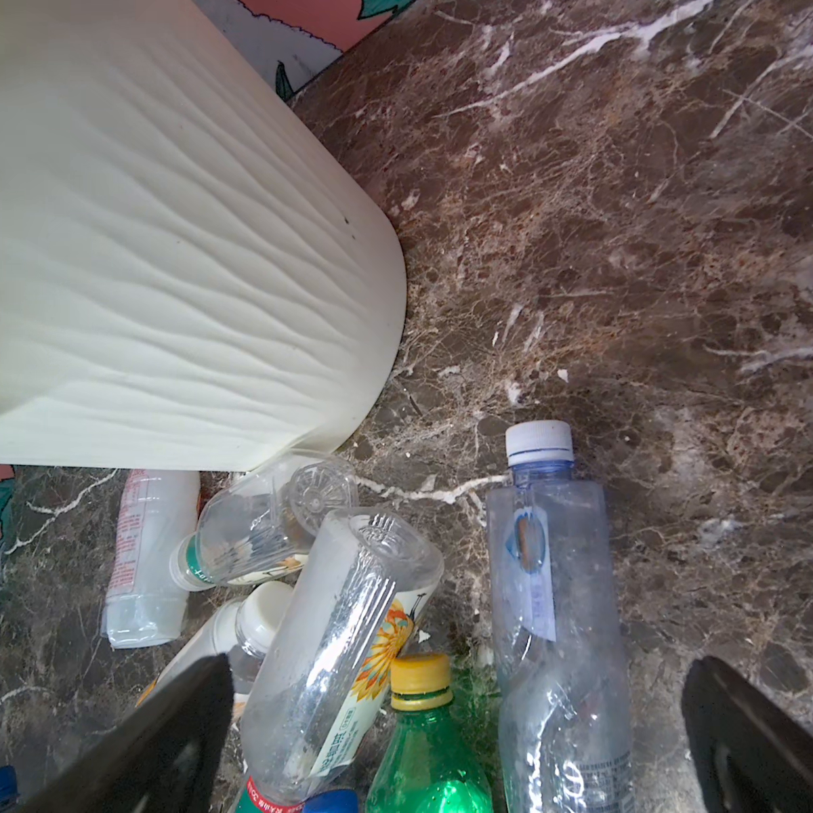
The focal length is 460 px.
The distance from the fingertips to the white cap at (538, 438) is 131mm.
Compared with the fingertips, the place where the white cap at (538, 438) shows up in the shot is higher.
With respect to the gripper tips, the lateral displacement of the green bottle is 12mm left.
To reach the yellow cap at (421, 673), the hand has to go left.
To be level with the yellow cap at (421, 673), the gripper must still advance 84mm.
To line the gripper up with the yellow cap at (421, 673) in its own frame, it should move 17mm left and 115mm down.
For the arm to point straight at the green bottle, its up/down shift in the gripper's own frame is 142mm down.
